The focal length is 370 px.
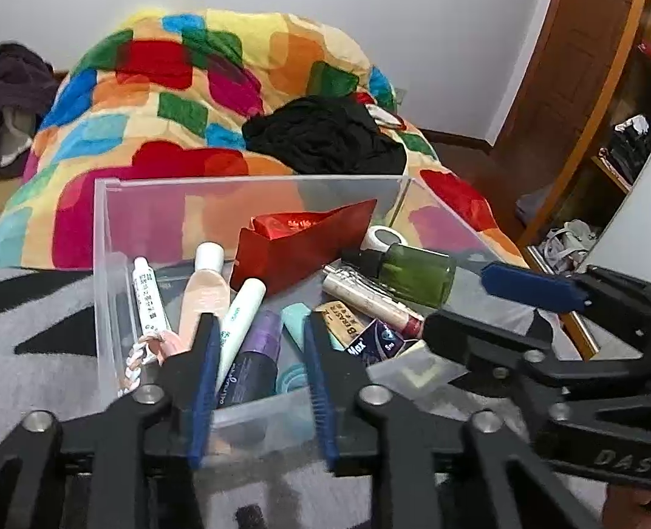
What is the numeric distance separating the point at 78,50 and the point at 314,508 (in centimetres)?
177.2

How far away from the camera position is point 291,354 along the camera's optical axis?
22.9 cm

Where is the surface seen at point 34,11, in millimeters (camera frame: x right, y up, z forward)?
(-1166, 1040, 912)

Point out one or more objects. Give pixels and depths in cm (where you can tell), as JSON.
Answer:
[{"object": "pale green tube", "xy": [241, 318], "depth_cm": 20.8}, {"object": "clear plastic bin", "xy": [109, 276]}]

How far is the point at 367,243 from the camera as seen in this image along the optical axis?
31.2 centimetres

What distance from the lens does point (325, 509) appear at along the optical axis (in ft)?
0.532

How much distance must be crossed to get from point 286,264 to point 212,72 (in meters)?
0.603

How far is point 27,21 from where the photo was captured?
926 mm

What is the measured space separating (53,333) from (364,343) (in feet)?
0.618

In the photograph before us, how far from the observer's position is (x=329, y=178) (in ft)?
0.889

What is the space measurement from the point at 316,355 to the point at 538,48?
2540mm

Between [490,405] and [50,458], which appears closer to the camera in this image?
[50,458]

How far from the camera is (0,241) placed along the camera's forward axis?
0.312 meters

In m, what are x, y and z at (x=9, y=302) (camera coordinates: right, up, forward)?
(-0.210, -0.032, 0.185)

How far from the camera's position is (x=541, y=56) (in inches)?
69.76

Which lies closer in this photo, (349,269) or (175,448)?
(175,448)

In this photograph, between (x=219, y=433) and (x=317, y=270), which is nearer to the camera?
(x=219, y=433)

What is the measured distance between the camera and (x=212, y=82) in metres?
0.657
